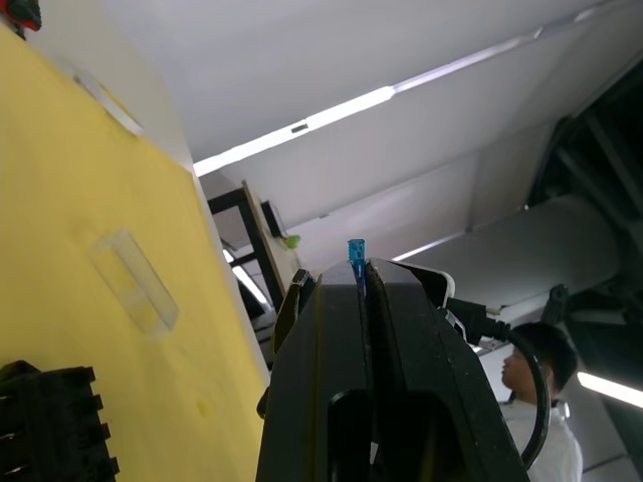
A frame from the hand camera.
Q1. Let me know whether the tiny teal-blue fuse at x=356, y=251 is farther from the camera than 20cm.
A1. no

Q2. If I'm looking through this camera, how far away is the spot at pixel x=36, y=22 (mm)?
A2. 353mm

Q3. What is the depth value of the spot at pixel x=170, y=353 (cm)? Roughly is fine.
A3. 33cm

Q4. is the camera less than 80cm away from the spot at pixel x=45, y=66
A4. yes

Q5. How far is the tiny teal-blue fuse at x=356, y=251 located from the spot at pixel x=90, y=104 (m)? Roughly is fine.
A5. 0.42m

